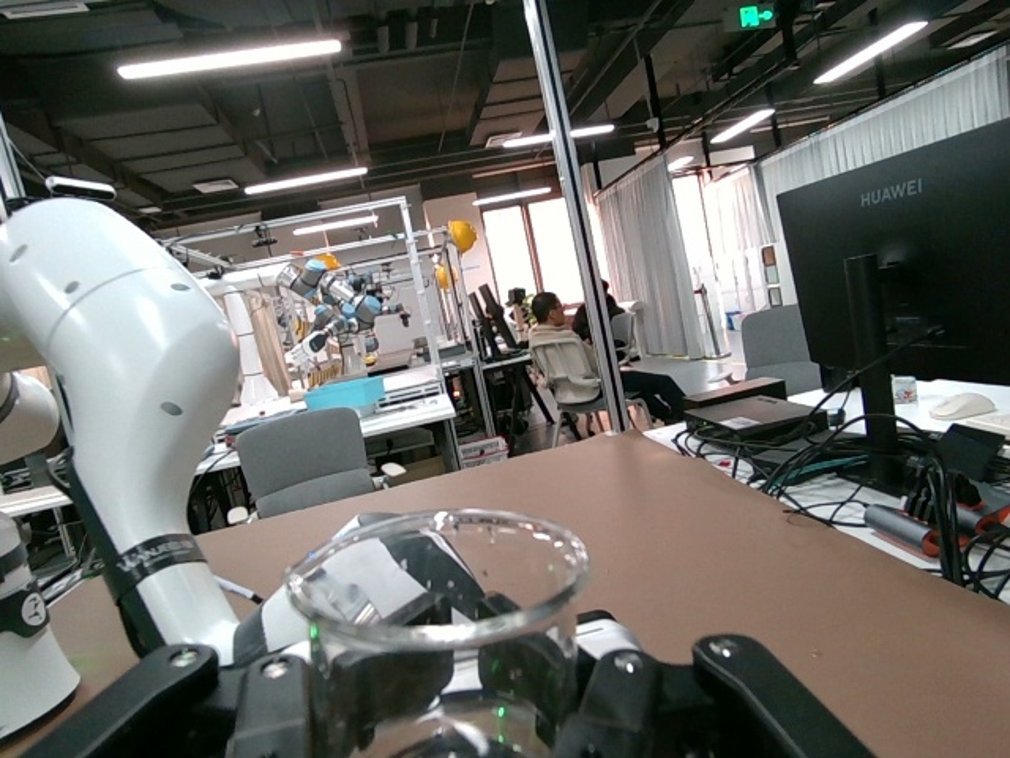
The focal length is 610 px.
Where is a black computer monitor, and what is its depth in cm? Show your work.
Pixel: (927, 209)
Endpoints: (891, 158), (941, 377)
Apparent size = √((941 - 891)² + (377 - 158)²) = 225 px
Physical size ≈ 30.8 cm
Distance = focal length · physical size / apparent size = 610 · 30.8 / 225 = 83.5 cm
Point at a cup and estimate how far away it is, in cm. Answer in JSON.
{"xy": [439, 611], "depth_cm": 13.5}
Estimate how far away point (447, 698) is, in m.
0.10
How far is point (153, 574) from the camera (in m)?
0.35
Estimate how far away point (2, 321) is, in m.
0.43
